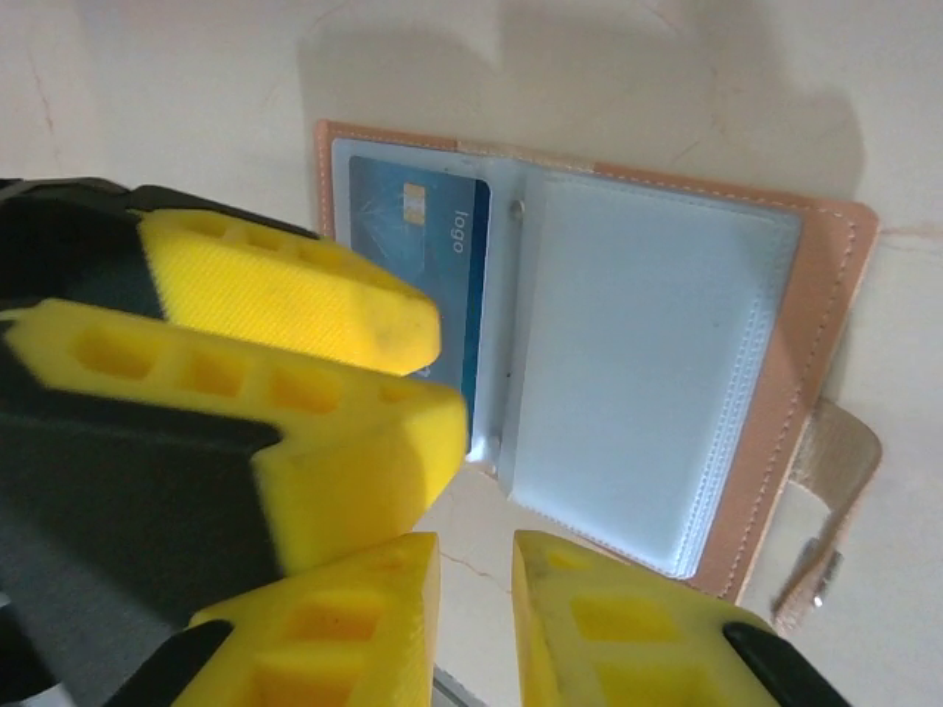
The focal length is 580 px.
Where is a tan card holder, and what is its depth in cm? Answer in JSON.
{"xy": [665, 368], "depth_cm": 13.1}
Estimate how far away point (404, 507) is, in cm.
8.7
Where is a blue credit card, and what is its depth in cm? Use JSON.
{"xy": [422, 221], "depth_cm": 16.5}
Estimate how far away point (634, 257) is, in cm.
12.8
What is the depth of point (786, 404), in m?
0.118
